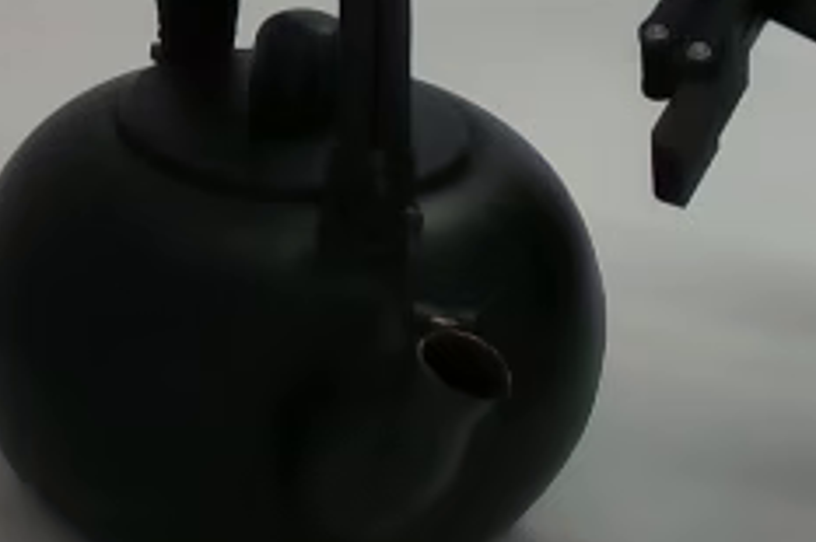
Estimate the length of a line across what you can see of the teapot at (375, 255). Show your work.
Physical span ≈ 12.0 cm
Edge pixels: (85, 94), (596, 378)
Span in the image = √((596 - 85)² + (378 - 94)²) = 585 px
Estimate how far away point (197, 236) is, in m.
0.403
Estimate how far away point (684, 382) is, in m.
0.528
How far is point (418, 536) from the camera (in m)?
0.414
